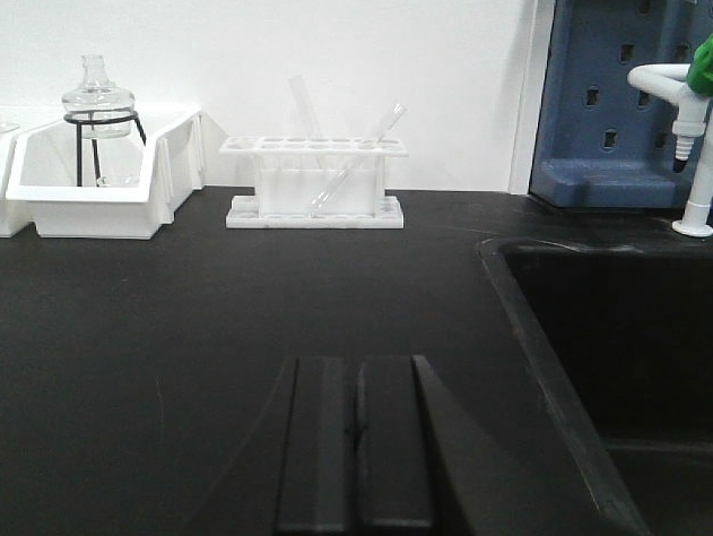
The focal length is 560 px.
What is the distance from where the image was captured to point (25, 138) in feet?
2.06

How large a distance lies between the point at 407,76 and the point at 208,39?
10.88 inches

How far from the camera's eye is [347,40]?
754mm

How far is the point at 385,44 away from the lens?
75.6 centimetres

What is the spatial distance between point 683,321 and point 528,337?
0.30 metres

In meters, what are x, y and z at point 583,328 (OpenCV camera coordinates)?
(0.276, 0.073, 0.688)

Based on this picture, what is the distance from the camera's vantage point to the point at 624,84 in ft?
2.44

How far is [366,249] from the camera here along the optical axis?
0.64 metres

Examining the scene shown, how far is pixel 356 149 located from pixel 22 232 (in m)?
0.41

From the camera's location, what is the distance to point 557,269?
65.9cm

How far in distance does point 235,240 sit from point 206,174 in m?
0.23

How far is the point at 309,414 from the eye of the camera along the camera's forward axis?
0.310 ft

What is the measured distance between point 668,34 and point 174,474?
76.0cm

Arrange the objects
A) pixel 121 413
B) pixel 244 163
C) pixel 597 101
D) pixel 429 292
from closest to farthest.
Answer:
pixel 121 413 → pixel 429 292 → pixel 597 101 → pixel 244 163

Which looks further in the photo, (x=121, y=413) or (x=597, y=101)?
(x=597, y=101)

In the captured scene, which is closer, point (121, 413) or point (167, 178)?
point (121, 413)

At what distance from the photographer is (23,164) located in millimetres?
619

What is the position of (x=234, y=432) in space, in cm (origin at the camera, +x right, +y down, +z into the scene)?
(-8.0, 10.8, 37.4)

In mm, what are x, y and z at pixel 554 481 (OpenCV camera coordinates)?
(119, 129, 346)

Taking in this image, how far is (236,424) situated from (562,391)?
23.9cm

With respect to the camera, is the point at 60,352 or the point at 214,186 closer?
the point at 60,352

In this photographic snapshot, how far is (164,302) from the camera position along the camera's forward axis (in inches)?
20.56

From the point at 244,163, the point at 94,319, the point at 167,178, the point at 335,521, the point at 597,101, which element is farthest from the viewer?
the point at 244,163
